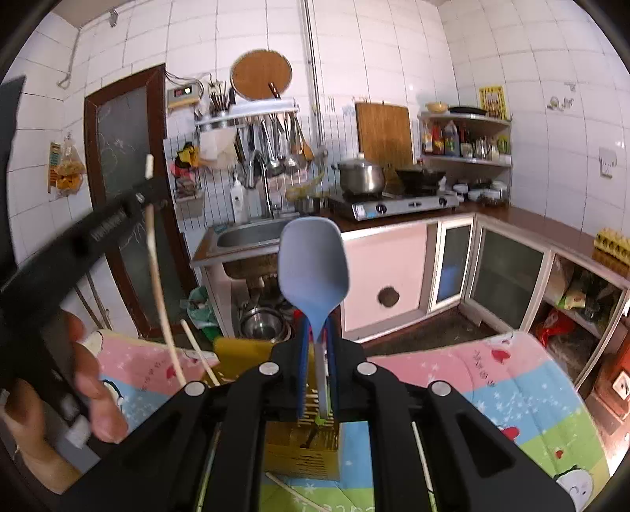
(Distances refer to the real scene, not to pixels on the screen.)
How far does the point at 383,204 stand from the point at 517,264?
2.738 feet

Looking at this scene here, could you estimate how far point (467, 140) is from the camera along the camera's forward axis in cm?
138.4

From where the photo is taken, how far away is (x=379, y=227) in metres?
1.040

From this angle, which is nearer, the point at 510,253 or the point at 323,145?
the point at 510,253

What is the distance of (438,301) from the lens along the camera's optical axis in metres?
1.383

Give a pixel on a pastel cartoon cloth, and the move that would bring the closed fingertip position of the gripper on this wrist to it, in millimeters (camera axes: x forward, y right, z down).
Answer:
[492,378], offset (140, 274, 150)

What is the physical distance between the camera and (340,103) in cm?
131.8

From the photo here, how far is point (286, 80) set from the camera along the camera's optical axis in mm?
1164

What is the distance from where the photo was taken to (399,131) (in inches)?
57.93

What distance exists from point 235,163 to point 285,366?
1.380m

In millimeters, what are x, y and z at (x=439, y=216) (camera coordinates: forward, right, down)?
(1148, 649, -224)

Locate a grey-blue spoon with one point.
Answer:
[313, 260]

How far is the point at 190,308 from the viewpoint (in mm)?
1194

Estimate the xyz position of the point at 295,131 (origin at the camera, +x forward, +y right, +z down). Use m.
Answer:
(1.275, -0.118, -0.738)

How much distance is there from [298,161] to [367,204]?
20.31 inches

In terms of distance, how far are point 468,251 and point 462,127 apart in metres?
0.941

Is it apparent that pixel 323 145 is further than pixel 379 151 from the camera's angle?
No

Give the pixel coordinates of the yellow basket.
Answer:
[303,445]

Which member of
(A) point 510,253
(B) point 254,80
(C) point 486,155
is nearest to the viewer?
(A) point 510,253

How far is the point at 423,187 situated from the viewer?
123.8 cm
